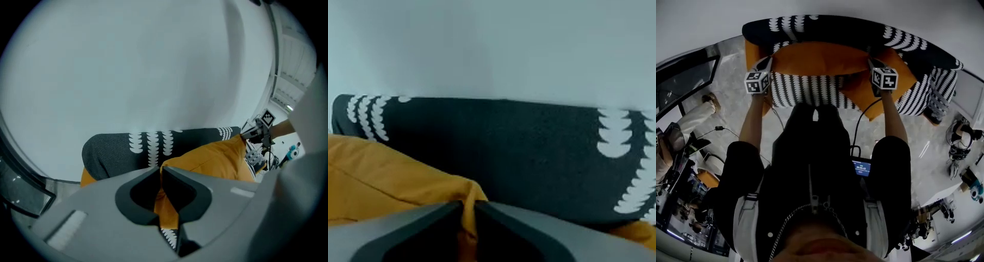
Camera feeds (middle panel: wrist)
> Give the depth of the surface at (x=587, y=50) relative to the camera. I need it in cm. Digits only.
19.5
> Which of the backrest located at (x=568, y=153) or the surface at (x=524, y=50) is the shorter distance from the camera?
surface at (x=524, y=50)
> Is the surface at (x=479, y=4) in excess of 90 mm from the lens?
yes
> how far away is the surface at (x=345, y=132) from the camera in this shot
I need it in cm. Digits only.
47.8
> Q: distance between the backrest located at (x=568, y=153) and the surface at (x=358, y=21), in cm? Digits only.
41.1
